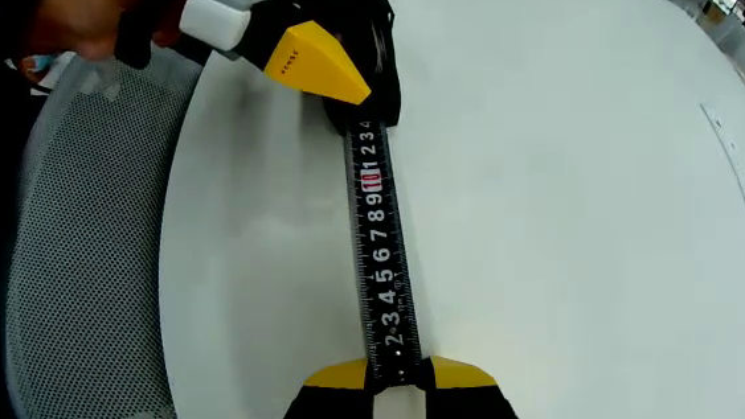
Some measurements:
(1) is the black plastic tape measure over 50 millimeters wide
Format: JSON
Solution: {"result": false}
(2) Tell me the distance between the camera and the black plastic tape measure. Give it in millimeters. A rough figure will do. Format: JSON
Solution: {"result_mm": 117}
